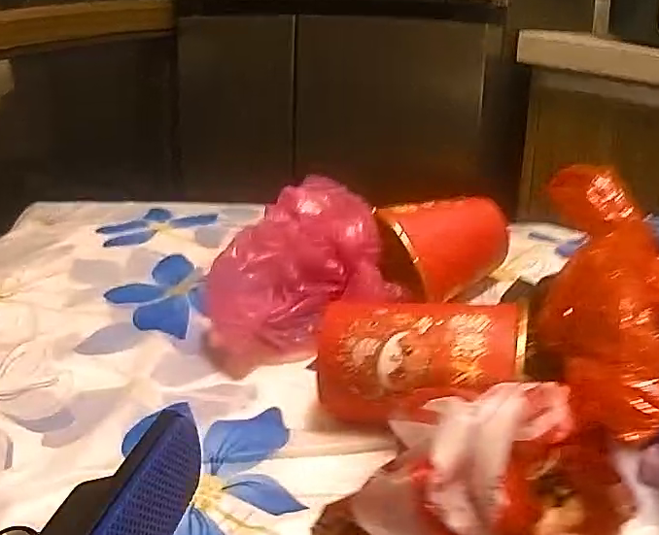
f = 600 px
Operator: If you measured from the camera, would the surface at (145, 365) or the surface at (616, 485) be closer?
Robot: The surface at (616, 485).
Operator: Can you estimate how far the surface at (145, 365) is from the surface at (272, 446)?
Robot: Approximately 91mm.
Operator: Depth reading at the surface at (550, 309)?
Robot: Approximately 213mm.
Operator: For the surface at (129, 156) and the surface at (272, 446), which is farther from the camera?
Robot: The surface at (129, 156).
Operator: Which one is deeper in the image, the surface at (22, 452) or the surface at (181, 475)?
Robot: The surface at (22, 452).
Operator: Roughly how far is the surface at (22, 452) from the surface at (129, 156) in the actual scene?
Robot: Approximately 1209mm.
